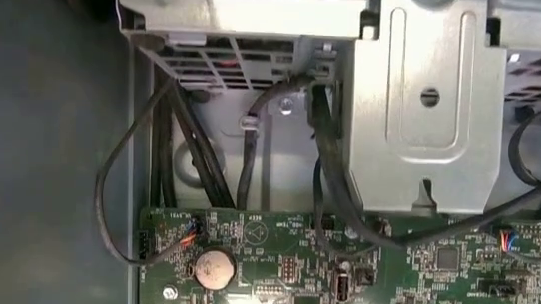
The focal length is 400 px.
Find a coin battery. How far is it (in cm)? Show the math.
Position in the image: (215, 269)
Edge pixels: (199, 283), (230, 252)
Apparent size = sqrt((230 - 199)**2 + (283 - 252)**2) = 44 px
Actual size ~ 2.3 cm
Depth = focal length * actual size / apparent size = 400 * 2.3 / 44 = 20.9 cm
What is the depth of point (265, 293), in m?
0.212
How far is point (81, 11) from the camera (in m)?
0.138
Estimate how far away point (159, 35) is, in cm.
12.8
